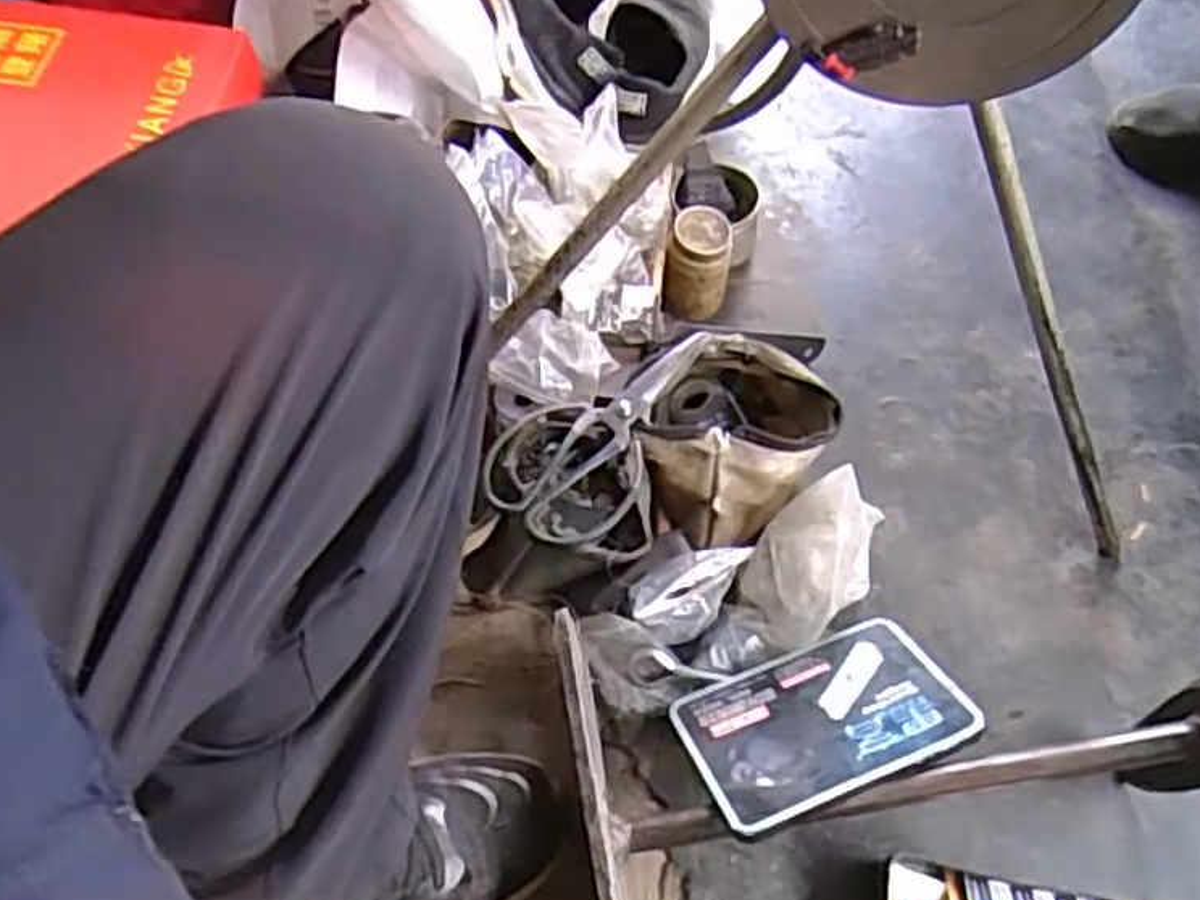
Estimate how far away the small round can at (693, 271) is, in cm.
84.9
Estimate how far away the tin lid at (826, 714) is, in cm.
65.6
